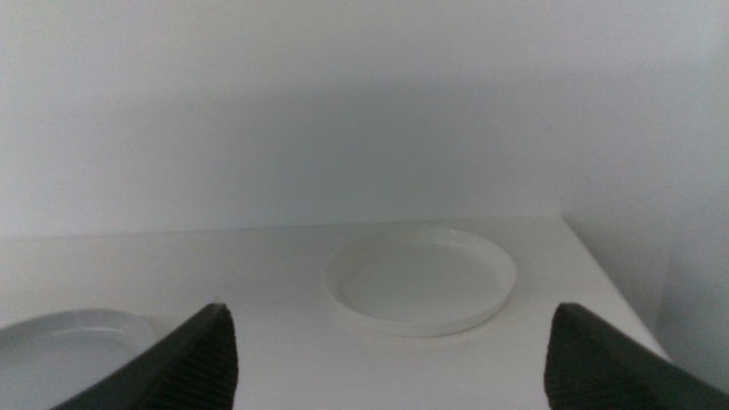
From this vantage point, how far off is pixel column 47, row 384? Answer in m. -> Roughly 0.407 meters
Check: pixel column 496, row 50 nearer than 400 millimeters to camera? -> No
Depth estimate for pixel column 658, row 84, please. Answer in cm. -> Roughly 58.1 centimeters
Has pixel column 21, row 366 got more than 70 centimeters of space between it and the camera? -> No
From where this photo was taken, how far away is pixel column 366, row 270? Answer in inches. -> Roughly 21.2 inches
